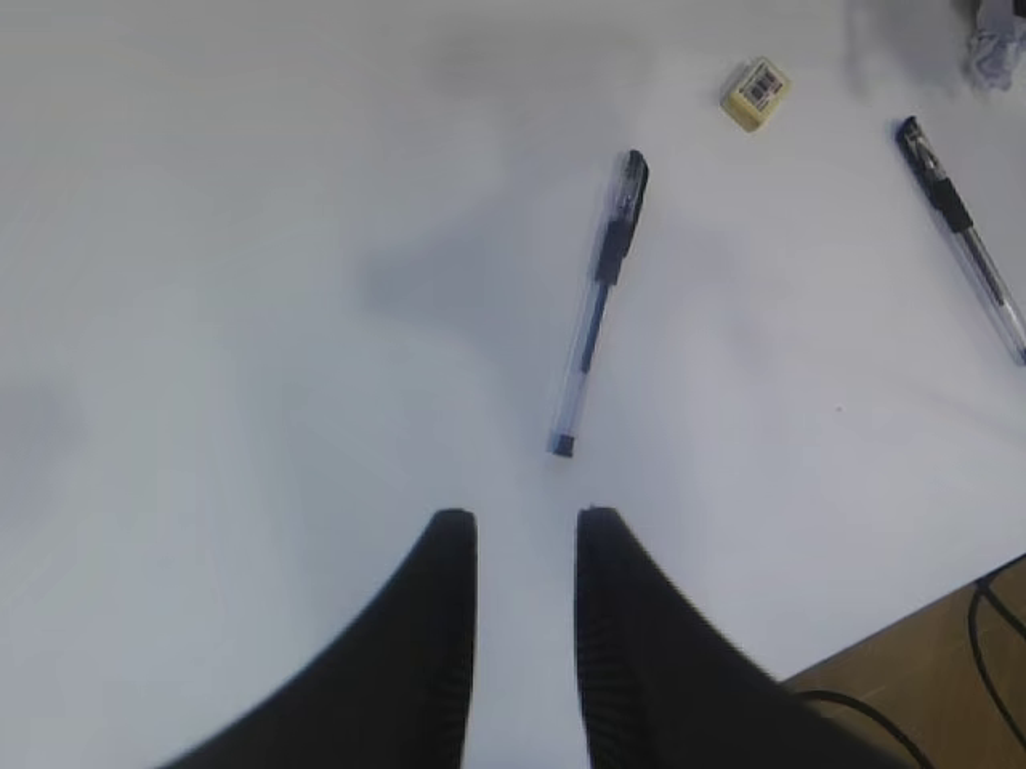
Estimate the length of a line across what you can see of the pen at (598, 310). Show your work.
True size ≈ 14.9 cm
Opposite edges: (560, 456), (640, 152)
Apparent size = √((640 - 560)² + (456 - 152)²) = 314 px
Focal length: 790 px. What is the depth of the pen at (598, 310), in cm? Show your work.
Depth = focal length × true size / apparent size = 790 × 14.9 / 314 = 37.5 cm
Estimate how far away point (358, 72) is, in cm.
34.7
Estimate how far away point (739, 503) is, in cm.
36.5
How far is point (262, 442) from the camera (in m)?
0.308
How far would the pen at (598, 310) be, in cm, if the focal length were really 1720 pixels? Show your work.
Depth = focal length × true size / apparent size = 1720 × 14.9 / 314 = 81.6 cm
